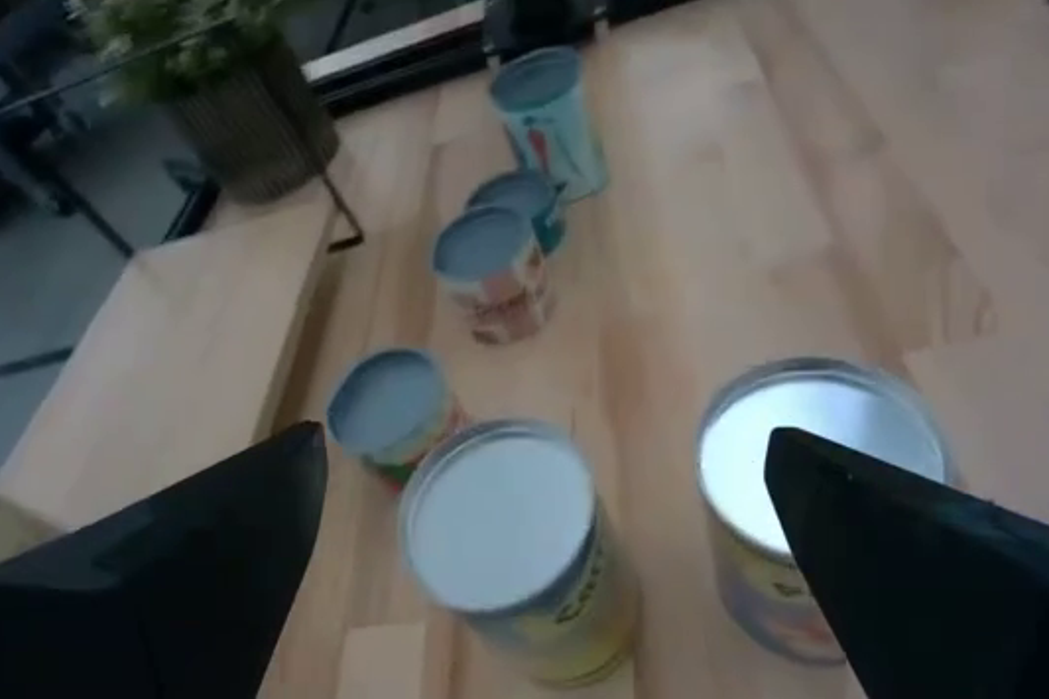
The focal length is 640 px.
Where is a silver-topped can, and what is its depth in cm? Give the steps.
Position in the image: (520, 190)
Endpoints: (490, 180), (564, 226)
Size in the image = sqrt((564 - 490)**2 + (226 - 180)**2) = 87 px
Actual size ~ 6.1 cm
Distance from the camera = focal length * actual size / size in the image = 640 * 6.1 / 87 = 44.9 cm
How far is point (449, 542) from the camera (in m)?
0.209
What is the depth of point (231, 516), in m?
0.073
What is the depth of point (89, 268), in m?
2.474
